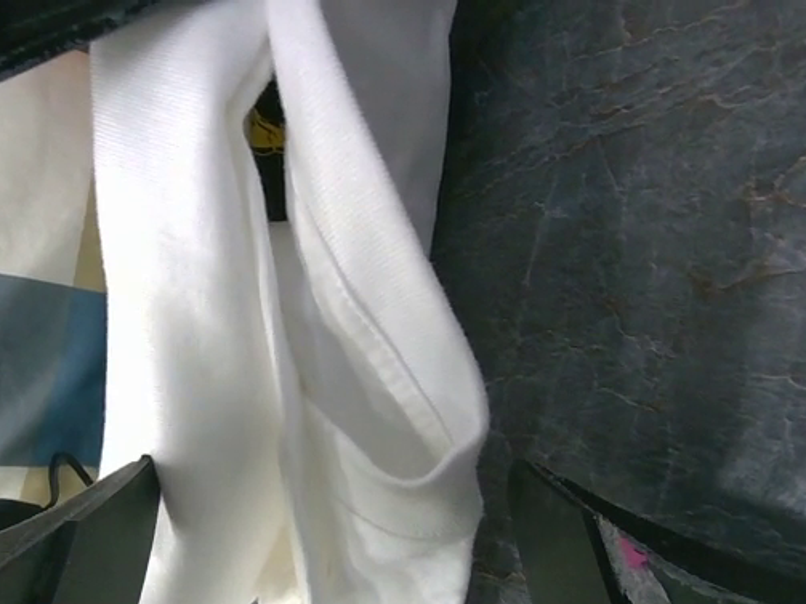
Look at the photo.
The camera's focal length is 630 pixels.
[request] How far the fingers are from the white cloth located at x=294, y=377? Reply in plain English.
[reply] From the fingertips, the distance to the white cloth comes to 2.5 centimetres.
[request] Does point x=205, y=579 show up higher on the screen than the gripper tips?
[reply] No.
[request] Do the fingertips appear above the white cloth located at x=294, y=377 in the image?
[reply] No.
